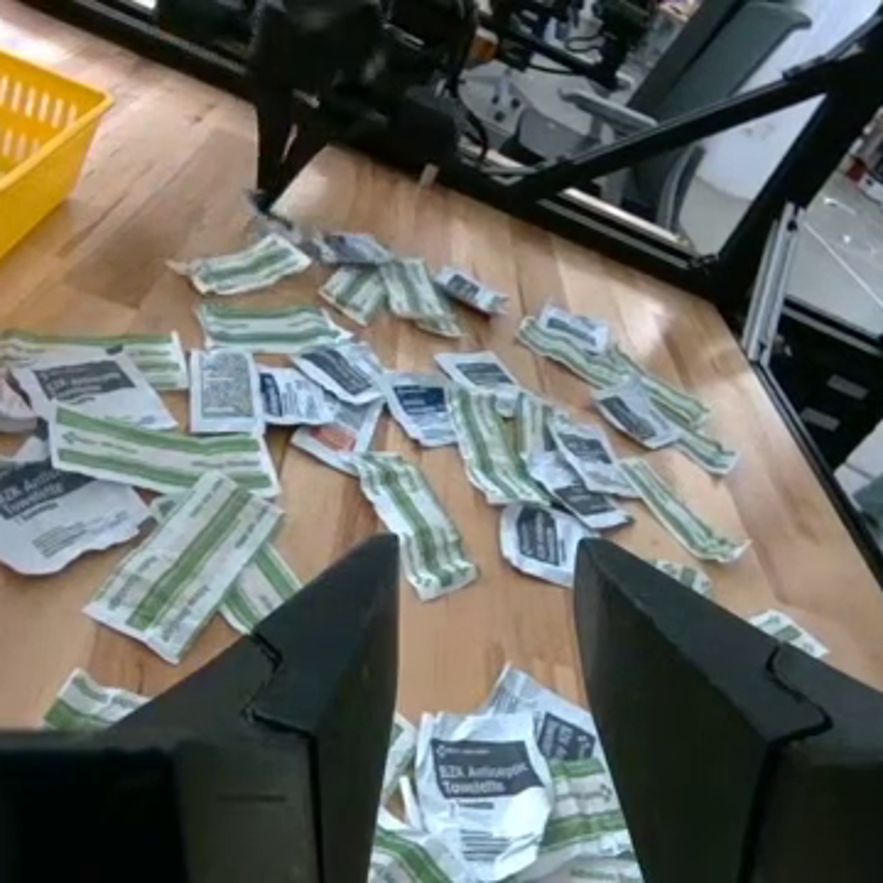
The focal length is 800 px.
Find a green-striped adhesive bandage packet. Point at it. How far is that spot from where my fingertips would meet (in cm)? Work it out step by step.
Where the fingertips would meet: pixel (493, 587), depth ≈ 11.0 cm
Green-striped adhesive bandage packet: pixel (155, 602), depth ≈ 26.7 cm
Forward = object depth − fingertip depth = 26.7 − 11.0 = 15.7 cm
Right of the fingertips ≈ -9.9 cm
Down from the fingertips ≈ 3.3 cm
Straight-line distance = √(forward² + right² + down²) = √(15.7² + (-9.9)² + 3.3²) = 18.9 cm
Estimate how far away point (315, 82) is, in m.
0.432
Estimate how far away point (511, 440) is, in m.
0.436
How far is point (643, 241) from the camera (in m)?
0.815
